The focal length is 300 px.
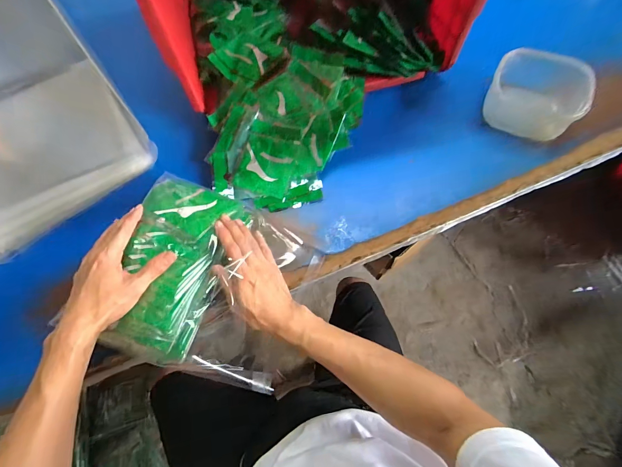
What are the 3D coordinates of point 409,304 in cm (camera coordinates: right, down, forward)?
(38.2, 27.5, 117.5)

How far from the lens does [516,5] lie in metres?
1.102

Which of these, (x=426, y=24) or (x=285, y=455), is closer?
(x=285, y=455)

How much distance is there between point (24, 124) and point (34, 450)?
68.7cm

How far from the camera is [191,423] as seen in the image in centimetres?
58.9

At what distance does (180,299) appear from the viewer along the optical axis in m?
0.405

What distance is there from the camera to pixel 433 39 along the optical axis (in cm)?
62.3

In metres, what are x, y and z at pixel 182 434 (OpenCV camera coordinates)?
(-0.248, 0.389, 0.587)

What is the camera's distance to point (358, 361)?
1.257 ft

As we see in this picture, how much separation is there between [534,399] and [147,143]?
1.405 metres

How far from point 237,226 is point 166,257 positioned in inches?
4.24

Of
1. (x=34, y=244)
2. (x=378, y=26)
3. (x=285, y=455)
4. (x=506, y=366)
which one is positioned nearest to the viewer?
(x=285, y=455)

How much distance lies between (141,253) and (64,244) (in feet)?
0.837

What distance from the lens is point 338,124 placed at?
532 millimetres

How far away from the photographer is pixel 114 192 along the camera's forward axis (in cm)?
57.9

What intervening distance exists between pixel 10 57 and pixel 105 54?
17.89 inches

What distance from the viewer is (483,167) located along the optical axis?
57.0 centimetres

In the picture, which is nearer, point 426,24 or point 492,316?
point 426,24

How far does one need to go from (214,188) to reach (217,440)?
0.466 meters

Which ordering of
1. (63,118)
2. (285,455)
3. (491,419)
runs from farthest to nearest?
(63,118) > (285,455) > (491,419)

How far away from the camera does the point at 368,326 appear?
0.723 m

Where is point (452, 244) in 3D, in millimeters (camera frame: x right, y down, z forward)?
(618, 47, 1320)
